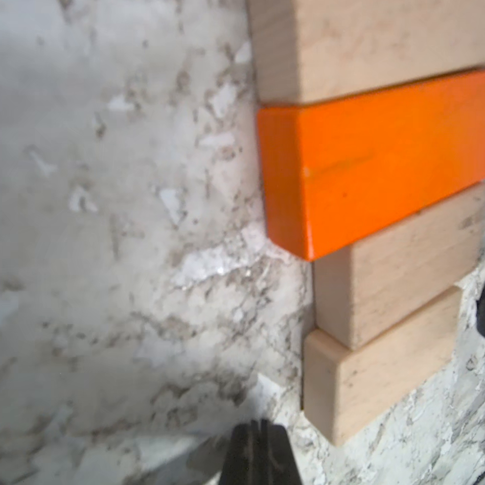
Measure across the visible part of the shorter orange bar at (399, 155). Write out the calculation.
True size ≈ 2.9 cm
Edges: (388, 89), (410, 214)
Size in pixels = √((410 - 388)² + (214 - 89)²) = 127 px
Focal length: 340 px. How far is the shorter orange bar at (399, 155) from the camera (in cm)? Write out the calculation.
Distance = focal length · true size / size in pixels = 340 · 2.9 / 127 = 7.8 cm
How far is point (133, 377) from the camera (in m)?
0.07
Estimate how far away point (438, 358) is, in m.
0.12
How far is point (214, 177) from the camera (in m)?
0.07
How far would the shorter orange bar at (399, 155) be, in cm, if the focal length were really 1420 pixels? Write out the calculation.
Distance = focal length · true size / size in pixels = 1420 · 2.9 / 127 = 32.4 cm
